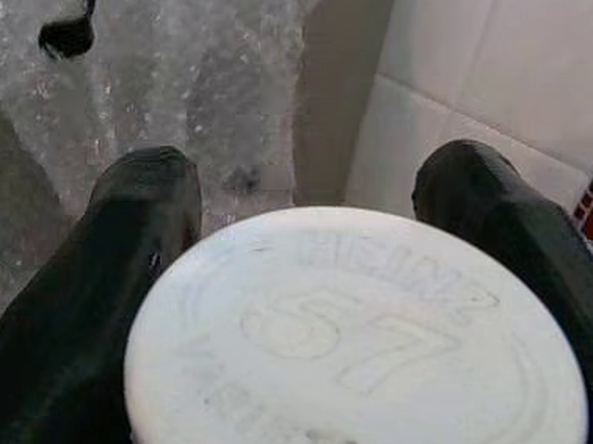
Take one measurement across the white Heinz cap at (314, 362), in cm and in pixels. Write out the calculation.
Actual size ≈ 4.0 cm
Endpoints: (126, 362), (574, 362)
Size in the image = 574 - 126 = 448 px
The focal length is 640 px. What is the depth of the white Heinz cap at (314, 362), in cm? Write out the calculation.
Distance = focal length × actual size / size in the image = 640 × 4.0 / 448 = 5.7 cm
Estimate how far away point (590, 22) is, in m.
0.649
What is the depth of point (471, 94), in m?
0.750
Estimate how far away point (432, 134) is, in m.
0.796
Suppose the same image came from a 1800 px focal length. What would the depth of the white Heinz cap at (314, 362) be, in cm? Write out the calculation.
Distance = focal length × actual size / size in the image = 1800 × 4.0 / 448 = 16.1 cm
